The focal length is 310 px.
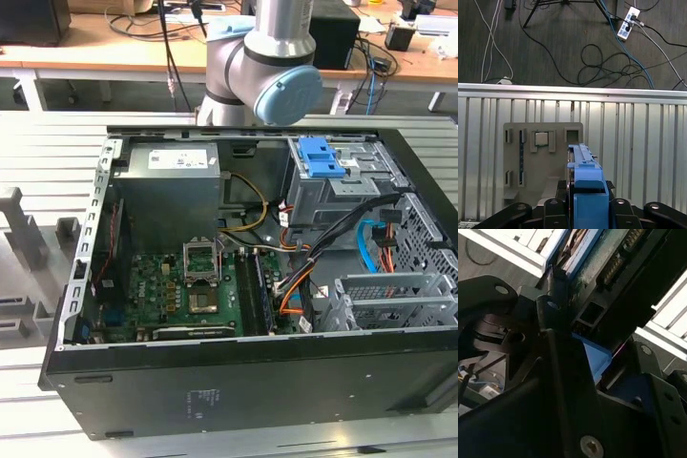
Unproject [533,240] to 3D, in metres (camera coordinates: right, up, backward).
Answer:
(-0.062, 0.165, -0.477)

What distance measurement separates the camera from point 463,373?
4.256 ft

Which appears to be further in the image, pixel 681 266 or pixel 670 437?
pixel 681 266

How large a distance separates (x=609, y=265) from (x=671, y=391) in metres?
0.050

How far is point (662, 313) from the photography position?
56.1 centimetres

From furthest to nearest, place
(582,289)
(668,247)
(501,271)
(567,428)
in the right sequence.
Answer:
(501,271), (582,289), (668,247), (567,428)

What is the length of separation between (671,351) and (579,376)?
0.562 meters

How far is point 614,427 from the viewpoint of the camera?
8.4 cm

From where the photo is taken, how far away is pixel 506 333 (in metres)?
0.109

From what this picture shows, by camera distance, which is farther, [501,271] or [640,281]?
[501,271]

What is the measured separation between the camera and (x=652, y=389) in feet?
0.324

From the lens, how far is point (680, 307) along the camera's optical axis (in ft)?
1.816

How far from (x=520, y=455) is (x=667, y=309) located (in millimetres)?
531

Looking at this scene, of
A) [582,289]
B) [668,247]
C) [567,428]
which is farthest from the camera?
[582,289]

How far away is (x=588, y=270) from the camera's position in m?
0.130

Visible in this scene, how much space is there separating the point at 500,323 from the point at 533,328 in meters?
0.014

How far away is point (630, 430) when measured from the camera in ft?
0.284

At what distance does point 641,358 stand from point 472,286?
6.9 centimetres

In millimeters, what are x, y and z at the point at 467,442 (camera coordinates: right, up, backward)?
(-21, -20, -61)

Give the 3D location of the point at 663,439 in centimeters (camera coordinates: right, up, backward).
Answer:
(2.3, -2.5, -8.1)

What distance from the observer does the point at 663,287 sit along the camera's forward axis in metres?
0.115

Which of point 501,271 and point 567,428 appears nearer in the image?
point 567,428

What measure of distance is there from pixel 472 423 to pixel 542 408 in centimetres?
1.9
